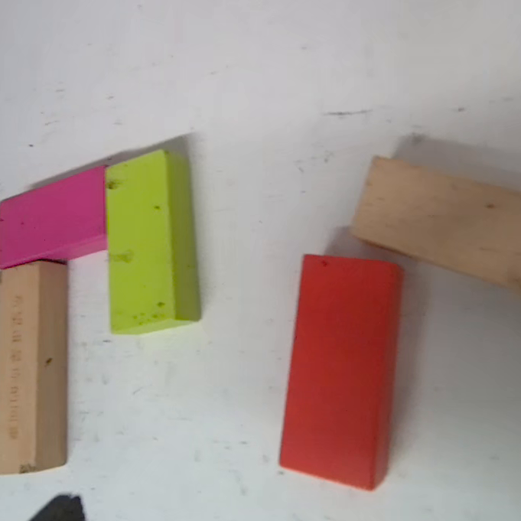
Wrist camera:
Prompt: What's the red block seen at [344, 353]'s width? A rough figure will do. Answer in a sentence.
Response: I'd say 31 mm.

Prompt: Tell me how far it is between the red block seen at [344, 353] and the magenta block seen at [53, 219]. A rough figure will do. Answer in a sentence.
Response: It comes to 133 mm.

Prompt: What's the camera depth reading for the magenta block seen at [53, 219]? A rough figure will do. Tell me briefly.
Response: Estimated at 209 mm.

